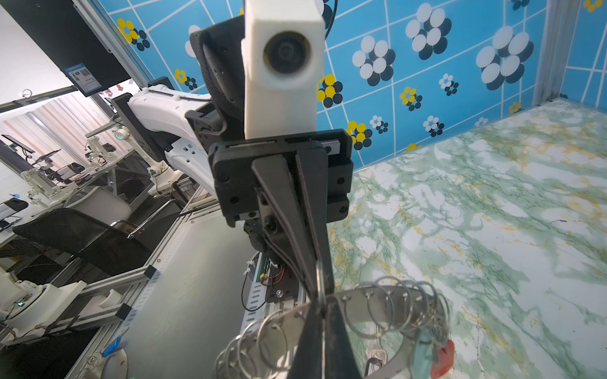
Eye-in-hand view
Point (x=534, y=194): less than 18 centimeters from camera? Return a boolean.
false
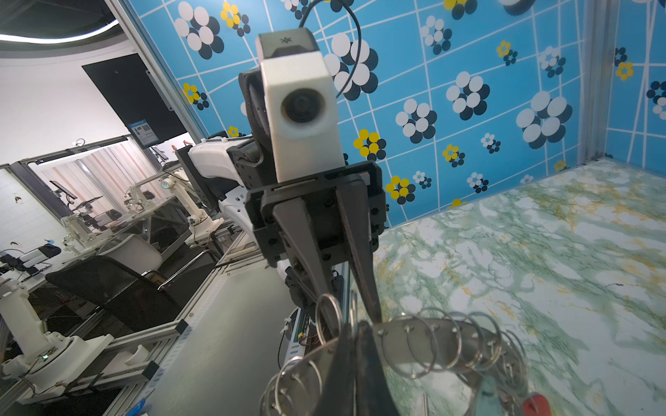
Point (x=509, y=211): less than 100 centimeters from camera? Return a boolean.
true
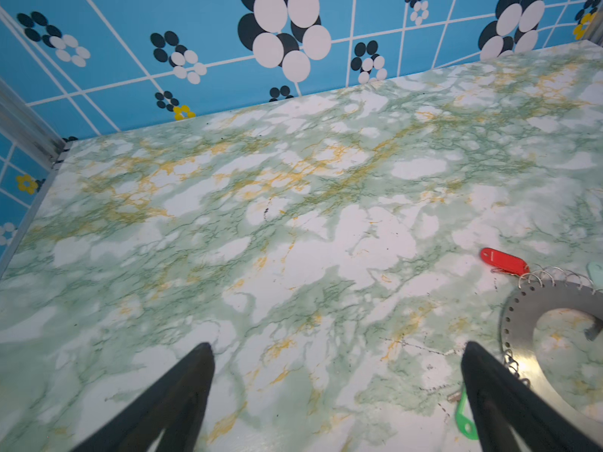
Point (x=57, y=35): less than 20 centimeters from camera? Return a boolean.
false
